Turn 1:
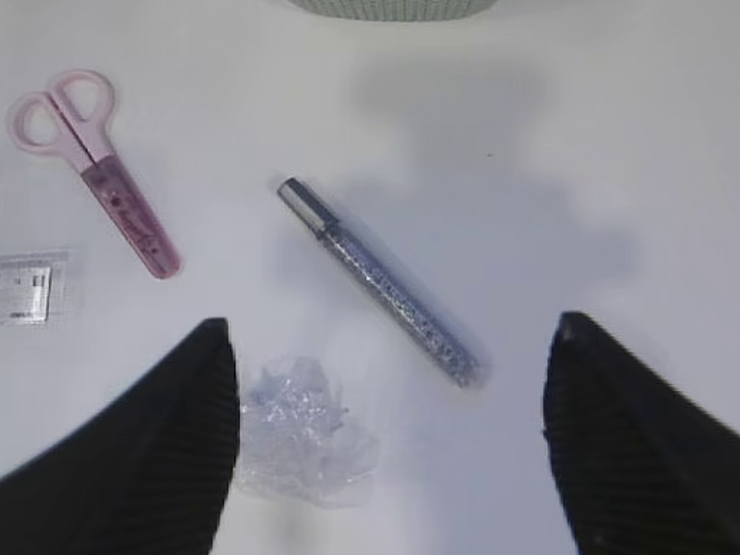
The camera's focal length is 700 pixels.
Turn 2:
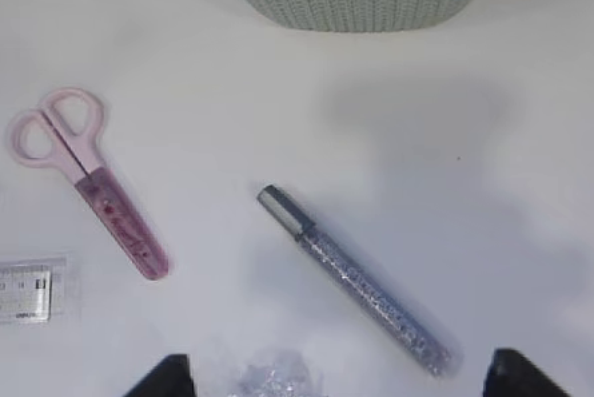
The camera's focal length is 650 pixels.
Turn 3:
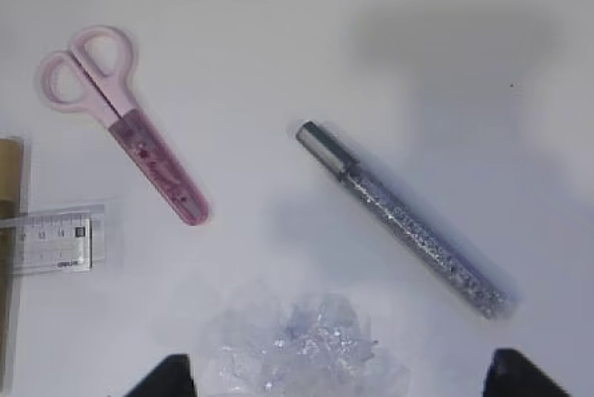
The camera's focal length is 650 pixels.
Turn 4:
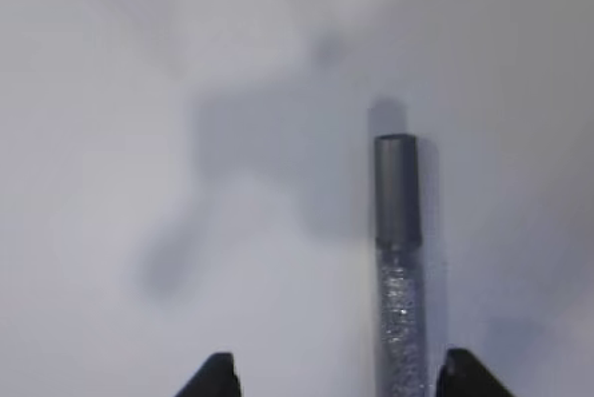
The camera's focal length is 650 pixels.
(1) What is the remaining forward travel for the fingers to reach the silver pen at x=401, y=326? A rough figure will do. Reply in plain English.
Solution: 7 centimetres in the pointing direction.
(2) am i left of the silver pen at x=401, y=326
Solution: Yes.
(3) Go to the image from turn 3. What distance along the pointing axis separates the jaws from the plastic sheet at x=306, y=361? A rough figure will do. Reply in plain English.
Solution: Around 16 centimetres forward.
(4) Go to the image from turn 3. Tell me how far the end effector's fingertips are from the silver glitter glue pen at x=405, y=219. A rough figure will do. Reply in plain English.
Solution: 19 centimetres.
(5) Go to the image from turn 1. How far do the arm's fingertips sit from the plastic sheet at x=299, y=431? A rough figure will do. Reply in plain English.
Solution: Estimated at 22 centimetres.
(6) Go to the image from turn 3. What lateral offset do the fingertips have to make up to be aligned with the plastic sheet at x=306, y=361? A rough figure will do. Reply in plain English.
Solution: 1 centimetre to the left to line up with the plastic sheet at x=306, y=361.
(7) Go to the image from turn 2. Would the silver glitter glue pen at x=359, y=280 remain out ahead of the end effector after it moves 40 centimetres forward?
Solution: No.
